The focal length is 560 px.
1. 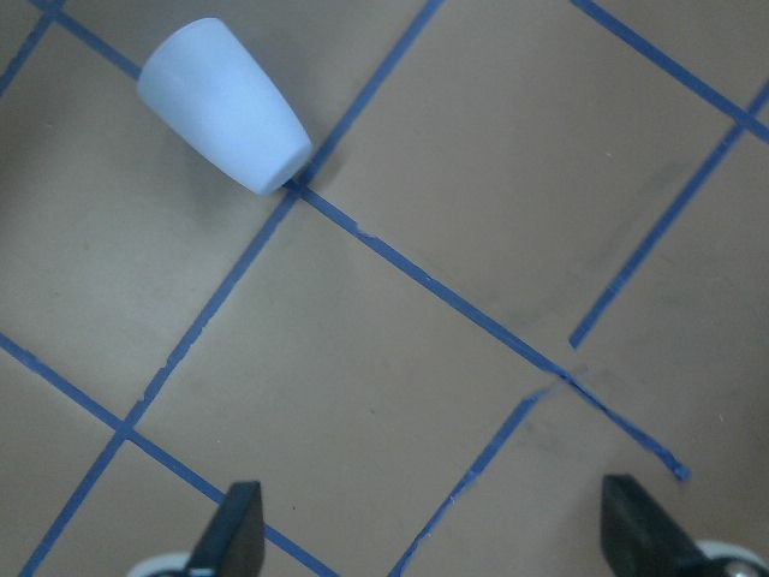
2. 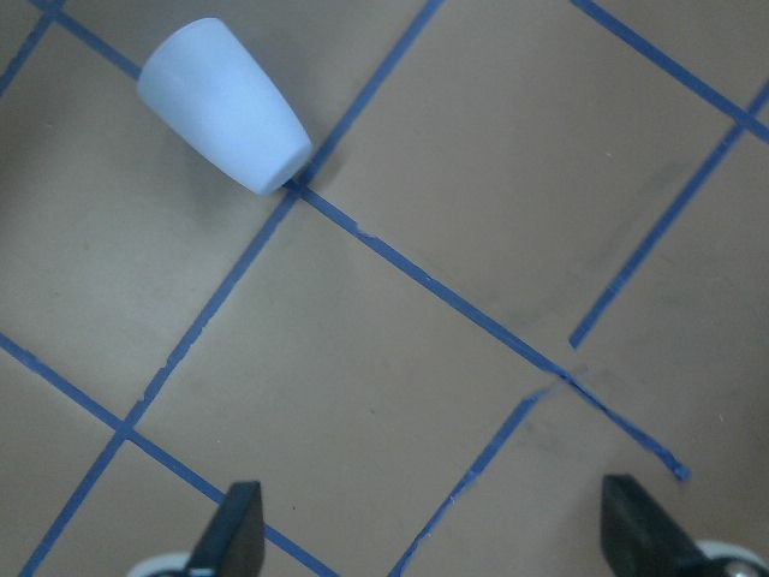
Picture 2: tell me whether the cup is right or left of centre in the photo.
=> left
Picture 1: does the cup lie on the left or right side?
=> left
